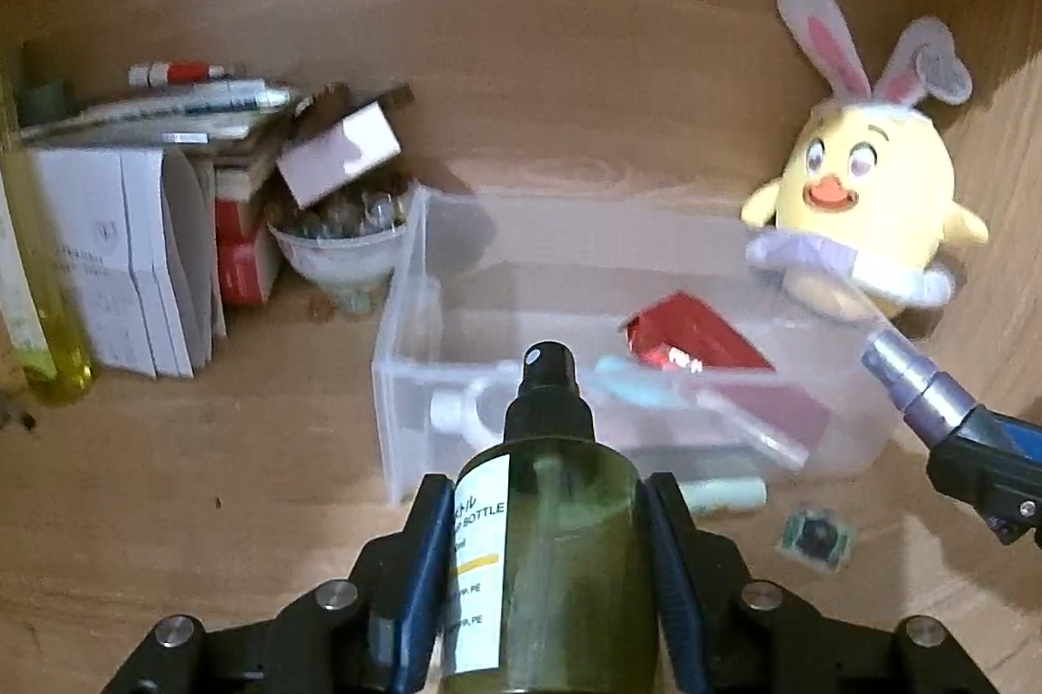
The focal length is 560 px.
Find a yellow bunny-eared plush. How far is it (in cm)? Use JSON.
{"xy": [867, 180], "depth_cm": 33.6}
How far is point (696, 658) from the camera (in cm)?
6.9
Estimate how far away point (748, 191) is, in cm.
46.9
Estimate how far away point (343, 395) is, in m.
0.28
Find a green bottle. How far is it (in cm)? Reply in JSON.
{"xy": [548, 645], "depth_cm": 7.9}
